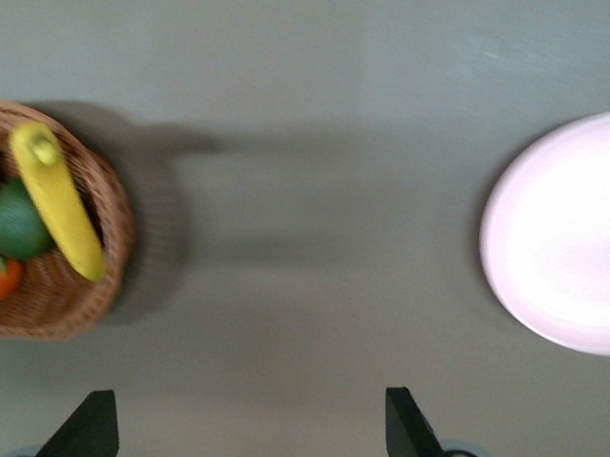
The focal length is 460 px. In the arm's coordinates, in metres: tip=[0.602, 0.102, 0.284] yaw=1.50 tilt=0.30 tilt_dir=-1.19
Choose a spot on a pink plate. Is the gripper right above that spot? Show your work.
Pink plate: at (575, 235)
Spot straight below the gripper: (349, 221)
Gap right in the image ≈ 0.189 m
Gap up in the image ≈ -0.002 m
Image right, in the arm's axes = (cos(yaw), sin(yaw)) = (cos(1.50), sin(1.50)) = (0.071, 0.997)
Image up, in the arm's axes = (-sin(yaw), cos(yaw)) = (-0.997, 0.071)
Move = gap right × image right + gap up × image up = 0.189 × (0.071, 0.997) + (-0.002) × (-0.997, 0.071) = (0.015, 0.188) m
New position = tip + move = (0.602, 0.102) + (0.015, 0.188) = (0.617, 0.290) m
Length of the move = √(0.015² + 0.188²) = 0.189 m
Lined up (within 0.02 m)? 0.189 ≥ 0.02, so no
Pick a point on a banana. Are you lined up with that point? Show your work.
Banana: at (57, 196)
Spot straight below the gripper: (349, 221)
Gap right in the image ≈ -0.255 m
Gap up in the image ≈ 0.030 m
Image right, in the arm's axes = (cos(yaw), sin(yaw)) = (cos(1.50), sin(1.50)) = (0.071, 0.997)
Image up, in the arm's axes = (-sin(yaw), cos(yaw)) = (-0.997, 0.071)
Move = gap right × image right + gap up × image up = -0.255 × (0.071, 0.997) + 0.030 × (-0.997, 0.071) = (-0.048, -0.252) m
New position = tip + move = (0.602, 0.102) + (-0.048, -0.252) = (0.554, -0.150) m
Length of the move = √((-0.048)² + (-0.252)²) = 0.257 m
Lined up (within 0.02 m)? 0.257 ≥ 0.02, so no
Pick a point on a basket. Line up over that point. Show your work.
Basket: at (109, 210)
Spot straight below the gripper: (349, 221)
Gap right in the image ≈ -0.211 m
Gap up in the image ≈ 0.016 m
Image right, in the arm's axes = (cos(yaw), sin(yaw)) = (cos(1.50), sin(1.50)) = (0.071, 0.997)
Image up, in the arm's axes = (-sin(yaw), cos(yaw)) = (-0.997, 0.071)
Move = gap right × image right + gap up × image up = -0.211 × (0.071, 0.997) + 0.016 × (-0.997, 0.071) = (-0.031, -0.209) m
New position = tip + move = (0.602, 0.102) + (-0.031, -0.209) = (0.571, -0.107) m
Length of the move = √((-0.031)² + (-0.209)²) = 0.211 m
Lined up before the move (within 0.02 m)? 0.211 ≥ 0.02, so no
